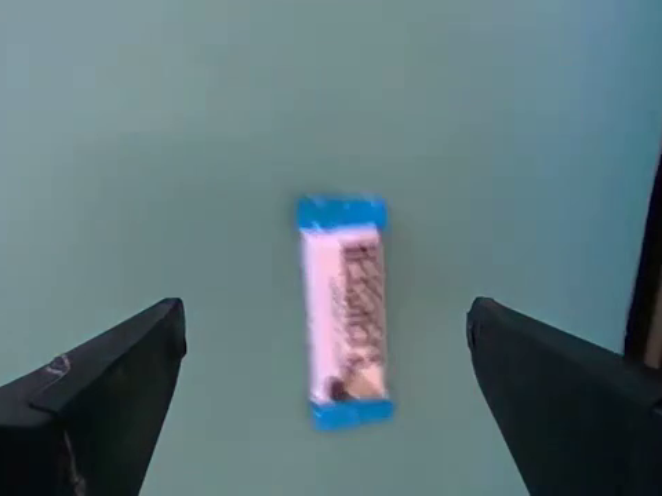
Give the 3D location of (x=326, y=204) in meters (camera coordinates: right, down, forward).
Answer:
(-0.002, -0.017, 0.177)

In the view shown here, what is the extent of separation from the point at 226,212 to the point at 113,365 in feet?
0.407

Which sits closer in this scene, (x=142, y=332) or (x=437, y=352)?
(x=142, y=332)

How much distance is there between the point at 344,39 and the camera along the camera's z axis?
178 millimetres

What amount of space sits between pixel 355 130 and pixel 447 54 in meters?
0.048

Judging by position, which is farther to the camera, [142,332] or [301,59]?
[301,59]

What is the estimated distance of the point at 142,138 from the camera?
17.2cm

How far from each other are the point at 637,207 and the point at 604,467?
0.187 metres

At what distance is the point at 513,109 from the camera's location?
0.199 metres

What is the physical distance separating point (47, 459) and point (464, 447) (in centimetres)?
23.4

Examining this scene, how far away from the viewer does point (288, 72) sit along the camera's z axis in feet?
0.578

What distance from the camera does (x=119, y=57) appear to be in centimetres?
16.4

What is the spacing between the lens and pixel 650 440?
6.4 cm

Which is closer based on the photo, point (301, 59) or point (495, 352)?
point (495, 352)

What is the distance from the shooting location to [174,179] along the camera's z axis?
0.179 metres

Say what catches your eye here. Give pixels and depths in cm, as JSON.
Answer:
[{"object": "white-and-blue bar", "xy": [345, 306], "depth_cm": 18.2}, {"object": "bare green worktop", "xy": [128, 138], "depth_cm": 17.1}]

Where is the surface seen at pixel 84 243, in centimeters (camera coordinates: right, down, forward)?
(-10.1, -0.2, 17.6)

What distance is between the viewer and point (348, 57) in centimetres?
18.0
